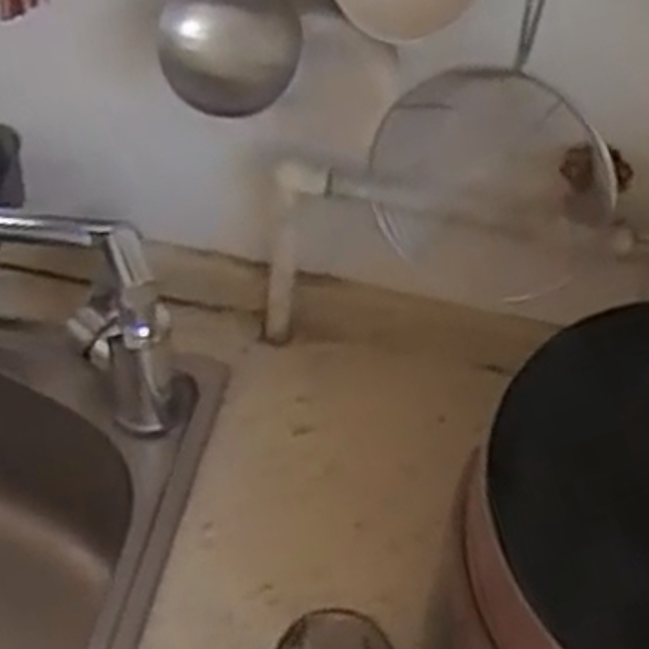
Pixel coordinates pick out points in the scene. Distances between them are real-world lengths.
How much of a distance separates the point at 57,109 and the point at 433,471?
390 millimetres

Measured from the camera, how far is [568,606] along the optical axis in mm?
875

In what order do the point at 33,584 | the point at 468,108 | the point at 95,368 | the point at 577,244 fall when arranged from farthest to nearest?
the point at 33,584 → the point at 95,368 → the point at 577,244 → the point at 468,108

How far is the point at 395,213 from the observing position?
852mm

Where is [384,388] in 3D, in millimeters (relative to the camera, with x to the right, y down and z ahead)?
(47, 48, 954)

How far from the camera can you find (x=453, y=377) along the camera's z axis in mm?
949

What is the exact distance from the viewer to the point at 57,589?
1084 millimetres

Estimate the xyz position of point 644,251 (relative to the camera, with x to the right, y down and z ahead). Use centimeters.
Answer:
(22.5, -5.1, 84.8)

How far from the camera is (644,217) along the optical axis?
845mm

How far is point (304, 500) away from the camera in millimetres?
937

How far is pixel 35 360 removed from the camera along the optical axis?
0.97 meters

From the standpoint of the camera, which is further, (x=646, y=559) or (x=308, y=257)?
(x=308, y=257)

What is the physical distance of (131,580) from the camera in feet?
2.88

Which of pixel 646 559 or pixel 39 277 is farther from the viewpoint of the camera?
pixel 39 277

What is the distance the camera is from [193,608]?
84.4cm

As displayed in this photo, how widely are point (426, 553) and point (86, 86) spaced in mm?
419

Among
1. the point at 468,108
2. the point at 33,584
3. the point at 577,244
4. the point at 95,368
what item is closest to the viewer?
the point at 468,108

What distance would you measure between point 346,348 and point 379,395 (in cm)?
4.7

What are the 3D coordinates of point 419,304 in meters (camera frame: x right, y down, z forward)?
(0.075, -0.016, 0.966)

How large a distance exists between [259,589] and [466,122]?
0.35m

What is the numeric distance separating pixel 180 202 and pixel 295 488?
0.23 meters

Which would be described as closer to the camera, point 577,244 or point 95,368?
point 577,244

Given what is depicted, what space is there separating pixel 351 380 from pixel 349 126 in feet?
0.78
